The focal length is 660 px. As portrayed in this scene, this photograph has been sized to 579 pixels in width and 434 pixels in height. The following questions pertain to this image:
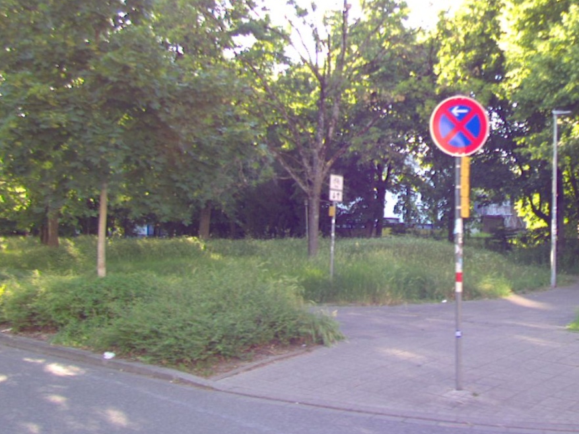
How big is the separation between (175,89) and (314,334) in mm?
5034

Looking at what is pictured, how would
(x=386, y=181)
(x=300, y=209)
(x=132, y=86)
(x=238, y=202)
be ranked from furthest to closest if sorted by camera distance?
(x=386, y=181), (x=300, y=209), (x=238, y=202), (x=132, y=86)

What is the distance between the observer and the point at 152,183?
1179 cm

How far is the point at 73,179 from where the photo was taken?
1081 cm

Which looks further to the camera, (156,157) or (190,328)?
(156,157)

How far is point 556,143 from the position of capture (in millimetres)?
20170

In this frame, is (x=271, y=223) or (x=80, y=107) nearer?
(x=80, y=107)

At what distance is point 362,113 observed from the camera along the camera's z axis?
32.1 metres

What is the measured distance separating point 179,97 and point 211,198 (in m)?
1.81

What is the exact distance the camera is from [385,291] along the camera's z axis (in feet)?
45.7

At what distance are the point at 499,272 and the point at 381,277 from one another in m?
3.81

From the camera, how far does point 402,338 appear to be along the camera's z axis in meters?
9.46

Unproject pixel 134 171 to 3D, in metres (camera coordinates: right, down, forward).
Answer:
(-2.92, -0.84, 13.36)

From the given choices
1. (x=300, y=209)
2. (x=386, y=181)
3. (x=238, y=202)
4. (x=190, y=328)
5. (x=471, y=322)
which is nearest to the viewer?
(x=190, y=328)

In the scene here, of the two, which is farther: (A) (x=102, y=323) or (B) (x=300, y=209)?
(B) (x=300, y=209)

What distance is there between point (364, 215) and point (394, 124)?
5.32 meters

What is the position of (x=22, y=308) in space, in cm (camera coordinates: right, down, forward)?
(-409, 140, 1104)

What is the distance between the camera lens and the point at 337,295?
46.6ft

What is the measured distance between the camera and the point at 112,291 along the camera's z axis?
10.6 meters

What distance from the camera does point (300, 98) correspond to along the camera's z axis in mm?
30037

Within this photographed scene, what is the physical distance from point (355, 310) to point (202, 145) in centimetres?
443

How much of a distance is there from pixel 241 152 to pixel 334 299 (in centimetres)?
385

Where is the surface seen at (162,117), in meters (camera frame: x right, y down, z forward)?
(-2.01, -1.58, 11.20)
